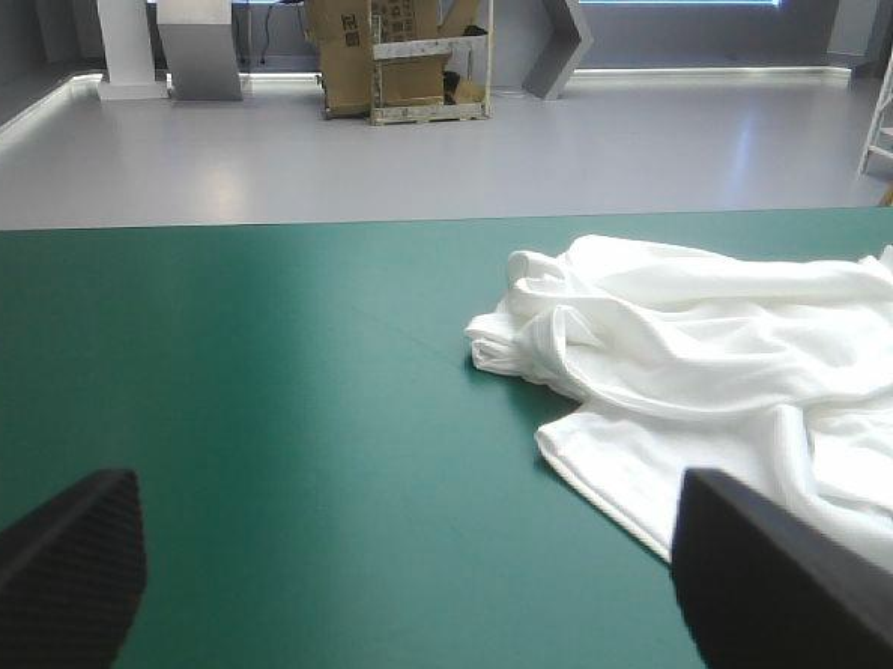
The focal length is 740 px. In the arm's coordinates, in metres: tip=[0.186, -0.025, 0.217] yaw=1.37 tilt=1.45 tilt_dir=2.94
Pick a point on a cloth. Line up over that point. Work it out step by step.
Cloth: pixel (747, 369)
Spot straight below the gripper: below the image
Gap right in the image ≈ 0.186 m
Gap up in the image ≈ 0.252 m
Image right, in the arm's axes = (cos(yaw), sin(yaw)) = (cos(1.37), sin(1.37)) = (0.199, 0.980)
Image up, in the arm's axes = (-sin(yaw), cos(yaw)) = (-0.980, 0.199)
Move = gap right × image right + gap up × image up = 0.186 × (0.199, 0.980) + 0.252 × (-0.980, 0.199) = (-0.210, 0.232) m
New position = tip + move = (0.186, -0.025) + (-0.210, 0.232) = (-0.024, 0.207) m
Distance to move = √((-0.210)² + 0.232²) = 0.313 m
Already lined up (within 0.02 m)? 0.313 ≥ 0.02, so no
